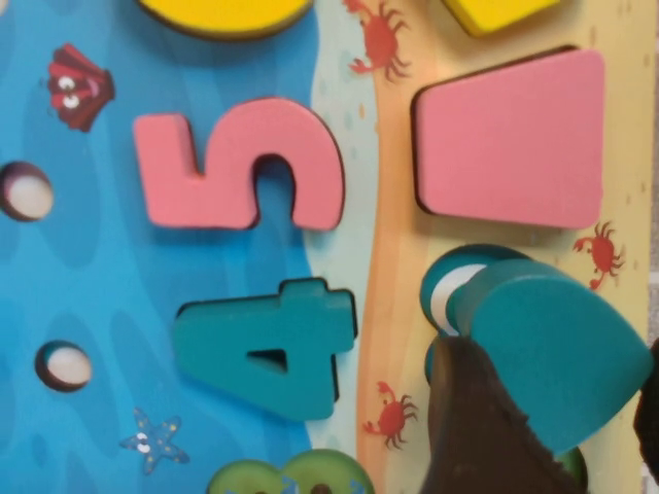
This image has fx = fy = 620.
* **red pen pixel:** not in frame
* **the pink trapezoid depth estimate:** 116 millimeters
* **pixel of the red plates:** red plates not visible
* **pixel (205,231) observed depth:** 127 millimeters
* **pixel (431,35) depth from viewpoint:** 117 millimeters
